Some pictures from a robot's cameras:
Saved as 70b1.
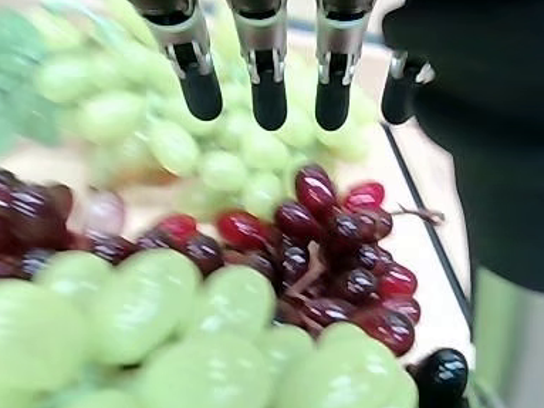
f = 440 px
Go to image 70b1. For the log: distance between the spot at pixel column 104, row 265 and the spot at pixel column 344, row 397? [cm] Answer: About 7.3 centimetres apart.
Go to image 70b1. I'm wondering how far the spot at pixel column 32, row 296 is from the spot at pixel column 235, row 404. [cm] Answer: 5.0 centimetres or so.
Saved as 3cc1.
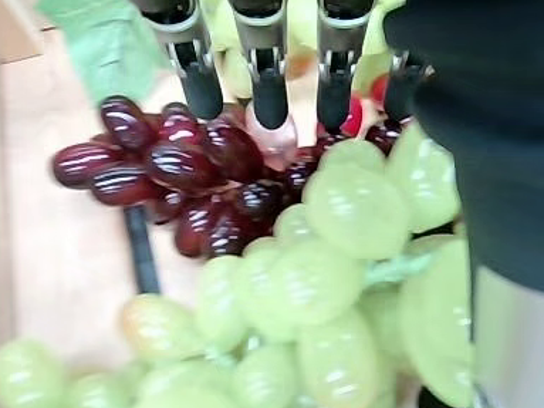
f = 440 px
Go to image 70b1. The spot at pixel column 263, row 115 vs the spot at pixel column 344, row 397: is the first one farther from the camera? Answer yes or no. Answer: yes
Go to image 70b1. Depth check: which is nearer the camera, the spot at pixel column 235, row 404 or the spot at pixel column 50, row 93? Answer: Looks like the spot at pixel column 235, row 404.
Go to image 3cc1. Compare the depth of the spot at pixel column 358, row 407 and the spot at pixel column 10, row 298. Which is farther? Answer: The spot at pixel column 10, row 298, it's more distant.
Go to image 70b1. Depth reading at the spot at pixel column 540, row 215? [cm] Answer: Depth: 5.1 centimetres.
